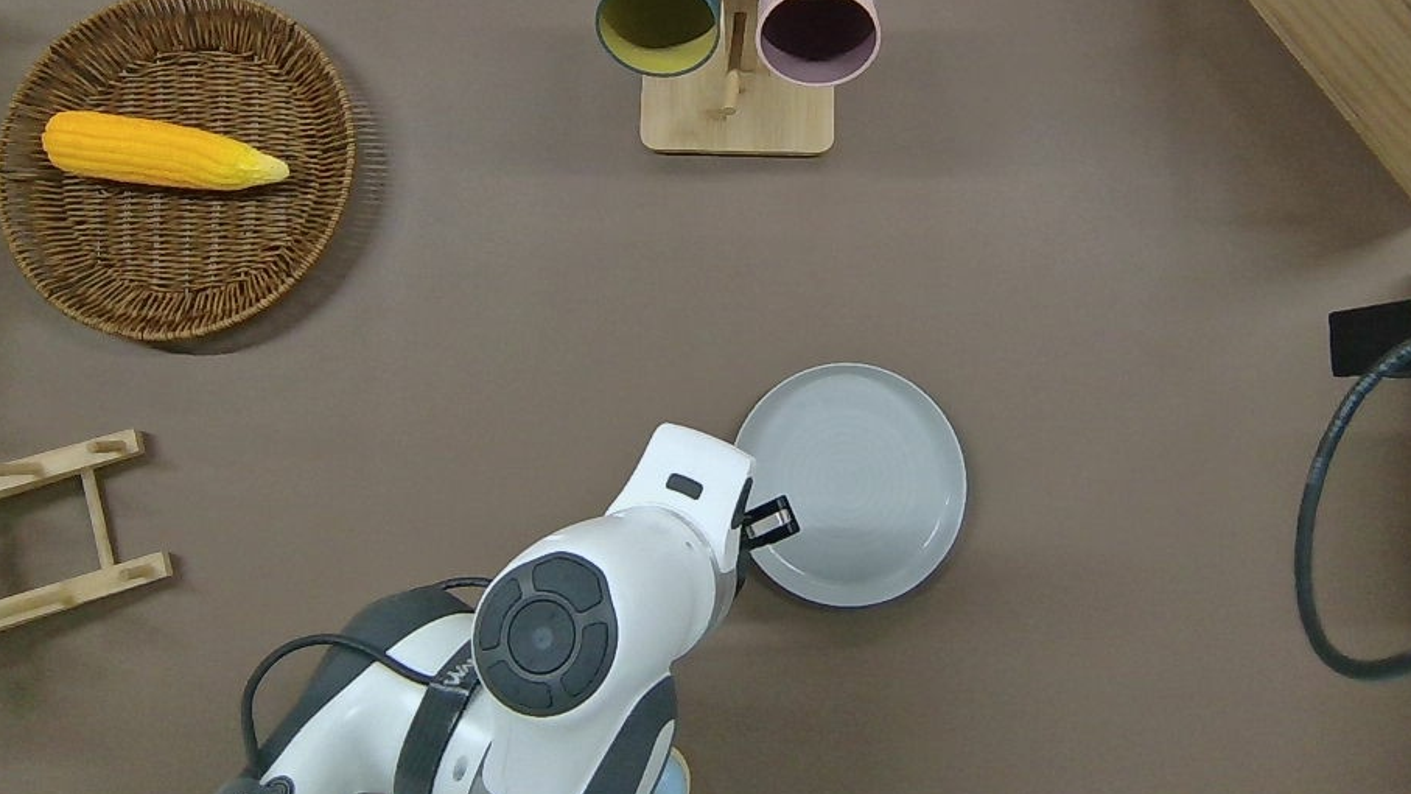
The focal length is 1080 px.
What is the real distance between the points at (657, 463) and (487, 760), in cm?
18.4
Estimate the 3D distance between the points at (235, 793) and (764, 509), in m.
0.358
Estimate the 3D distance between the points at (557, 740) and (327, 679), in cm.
13.2
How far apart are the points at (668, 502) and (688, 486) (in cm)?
1.5
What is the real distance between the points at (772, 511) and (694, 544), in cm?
14.9
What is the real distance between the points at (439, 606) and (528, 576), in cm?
11.0
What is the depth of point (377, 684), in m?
0.536
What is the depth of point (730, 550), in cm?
62.6
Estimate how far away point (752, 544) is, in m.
0.709
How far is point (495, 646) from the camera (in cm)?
48.8
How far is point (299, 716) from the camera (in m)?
0.519
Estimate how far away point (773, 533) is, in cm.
74.3
